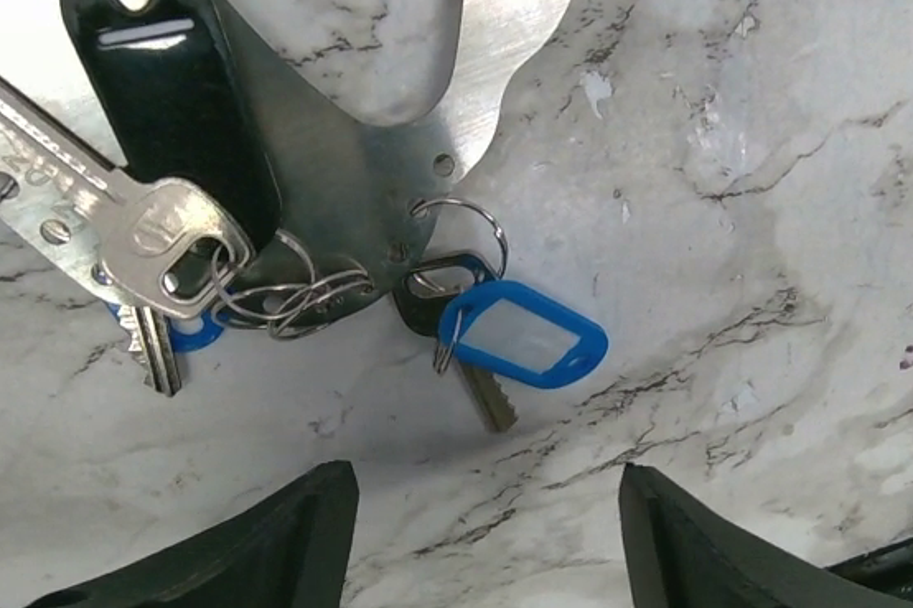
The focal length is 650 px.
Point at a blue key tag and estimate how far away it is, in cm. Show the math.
Location: (505, 330)
Edges: (509, 375), (539, 294)
Span in the image = √((539 − 509)² + (375 − 294)²) = 86 px
Actual span ≈ 2.1 cm
Depth = focal length × actual span / span in the image = 650 × 2.1 / 86 = 15.9 cm
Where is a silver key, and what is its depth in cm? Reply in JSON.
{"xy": [99, 223], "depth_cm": 11.5}
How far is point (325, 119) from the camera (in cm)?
11.9
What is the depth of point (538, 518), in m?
0.187
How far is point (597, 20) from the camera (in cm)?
12.7
